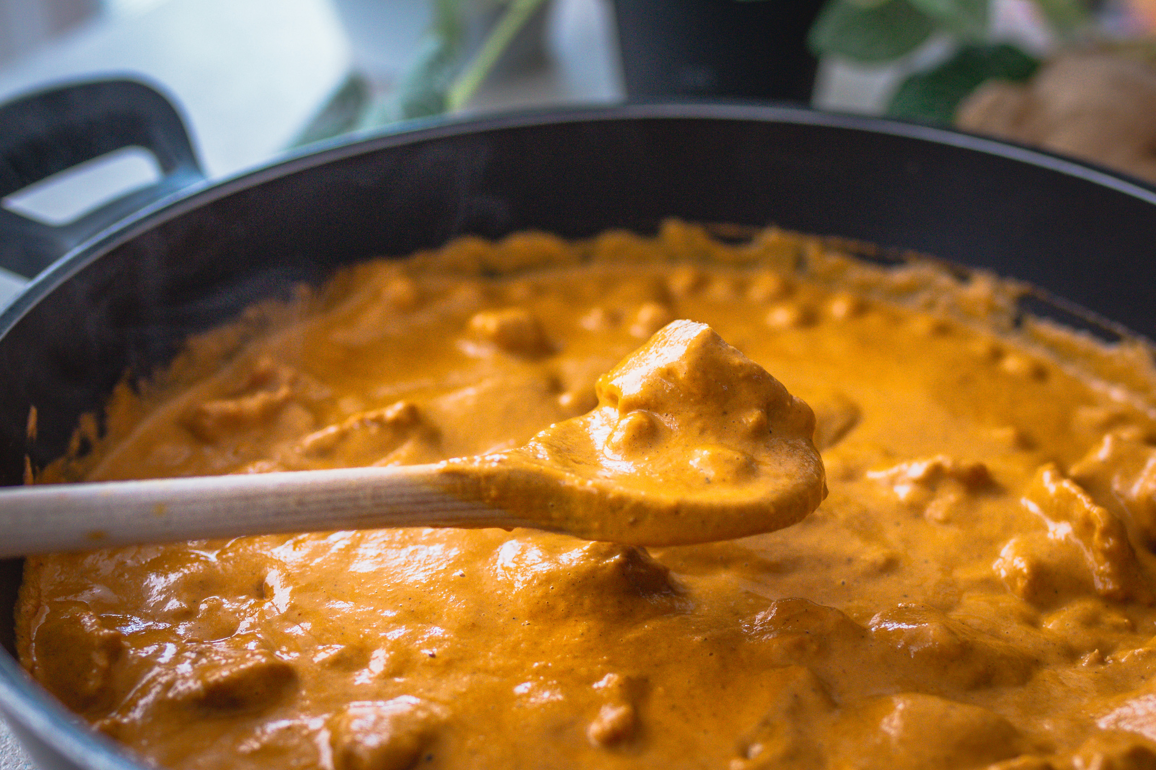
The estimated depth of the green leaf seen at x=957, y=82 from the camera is 54.1 cm.
